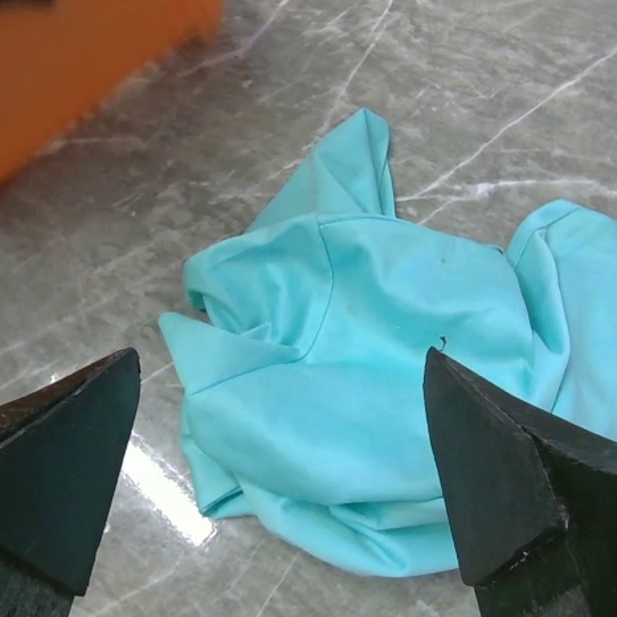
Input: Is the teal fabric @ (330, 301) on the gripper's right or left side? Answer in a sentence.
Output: For alignment with the teal fabric, the direction of travel is right.
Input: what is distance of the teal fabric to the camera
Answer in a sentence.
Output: Relative to the camera, the teal fabric sits at a depth of 13.8 inches.
